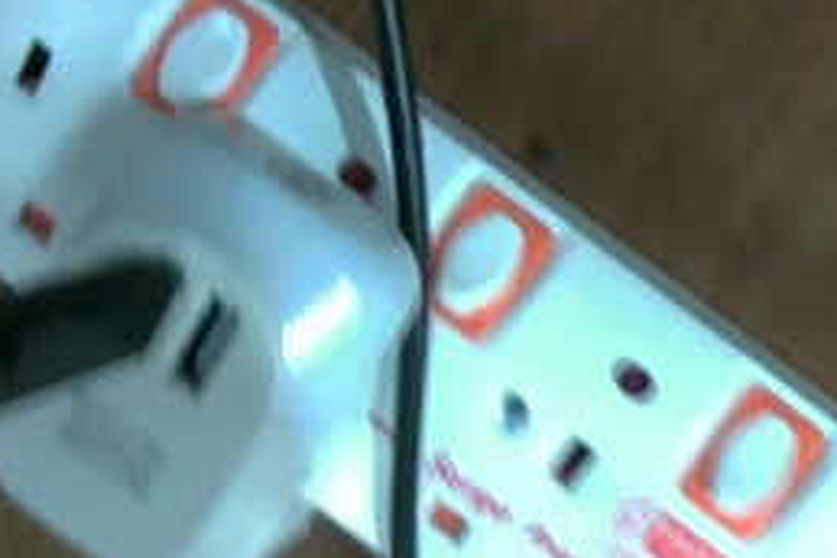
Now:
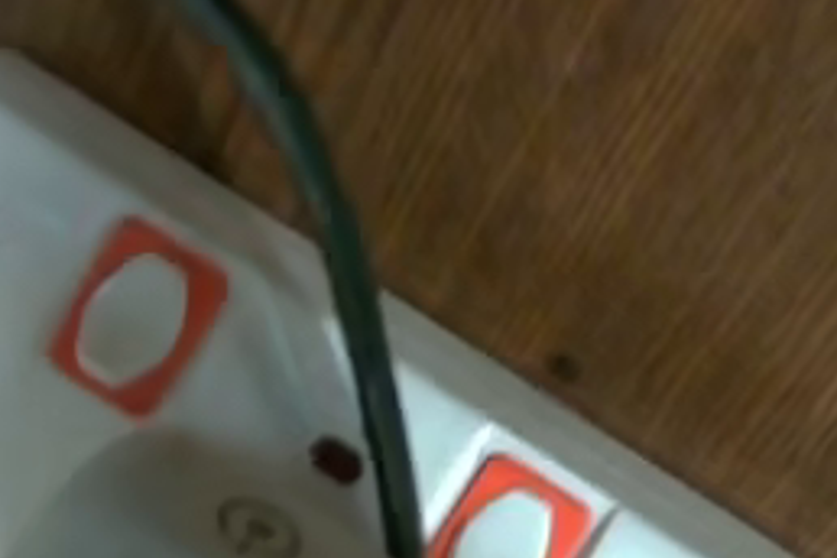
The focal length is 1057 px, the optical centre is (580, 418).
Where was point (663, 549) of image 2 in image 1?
[612, 267]
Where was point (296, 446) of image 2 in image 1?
[328, 164]
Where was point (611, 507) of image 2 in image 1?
[572, 235]
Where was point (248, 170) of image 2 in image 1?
out of view
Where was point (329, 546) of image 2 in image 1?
[349, 200]
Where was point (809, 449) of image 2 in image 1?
[734, 224]
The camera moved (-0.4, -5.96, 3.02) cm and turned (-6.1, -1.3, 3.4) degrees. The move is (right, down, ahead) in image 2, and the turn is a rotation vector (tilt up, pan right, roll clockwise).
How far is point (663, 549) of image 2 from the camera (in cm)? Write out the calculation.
Match in image 1: (612, 267)
Lens distortion: small
Corrected for the turn = (612, 267) rotated by (6.1, 1.3, -3.4) degrees = (624, 147)
Parallax in y = 147 - 549 = -402 px
Pixels from centre = 147 - 418 = -271 px
Depth = (focal length * move down - pixels from centre * move ahead) / parallax = (1057 * (-5.96) - (-271) * 3.02) / (-402) = (-6299.72 - (-818.42)) / (-402) = -5481.3 / (-402) = 13.6 cm
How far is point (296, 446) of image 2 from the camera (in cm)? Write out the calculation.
Match in image 1: (328, 164)
Lens distortion: small
Corrected for the turn = (328, 164) rotated by (6.1, 1.3, -3.4) degrees = (327, 59)
Parallax in y = 59 - 446 = -387 px
Pixels from centre = 59 - 418 = -359 px
Depth = (focal length * move down - pixels from centre * move ahead) / parallax = (1057 * (-5.96) - (-359) * 3.02) / (-387) = (-6299.72 - (-1084.18)) / (-387) = -5215.54 / (-387) = 13.5 cm
